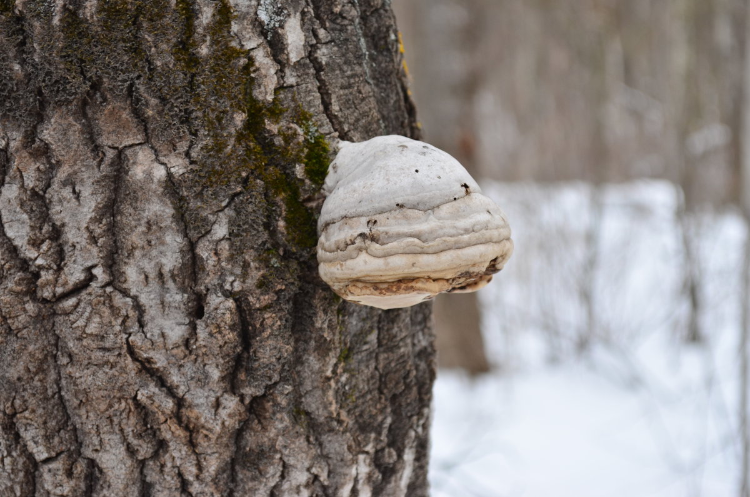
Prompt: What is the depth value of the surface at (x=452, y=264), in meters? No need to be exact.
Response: 0.54 meters

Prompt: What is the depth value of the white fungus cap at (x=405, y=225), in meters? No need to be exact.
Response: 0.55 meters

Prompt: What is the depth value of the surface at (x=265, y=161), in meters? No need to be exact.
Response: 0.61 meters

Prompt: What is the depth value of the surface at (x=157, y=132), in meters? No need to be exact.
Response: 0.59 meters

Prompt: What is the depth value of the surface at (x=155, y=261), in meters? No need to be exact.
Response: 0.59 meters

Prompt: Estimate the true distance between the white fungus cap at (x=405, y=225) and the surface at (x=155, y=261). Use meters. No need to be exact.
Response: 0.18 meters

